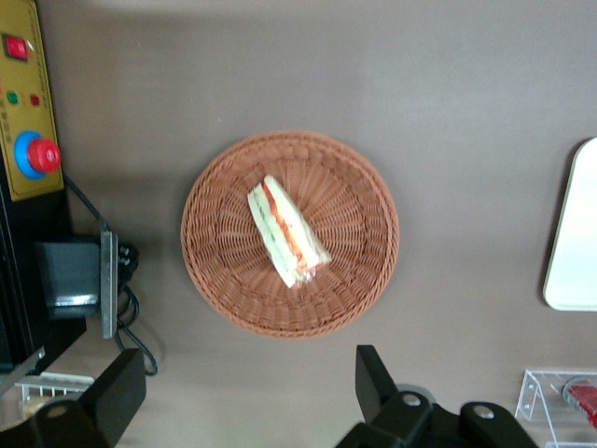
Based on this wrist cam shot, is the basket @ [342, 198] left of where the TCP is now? (Y/N)
N
Is the basket @ [342, 198] higher or lower than the gripper's aim point in the wrist camera, and by what distance, in cm? No need to be exact.
4 centimeters up
Forward gap along the tool axis between gripper tips and the basket @ [342, 198], in cm? No need to be exact.
approx. 36 centimeters
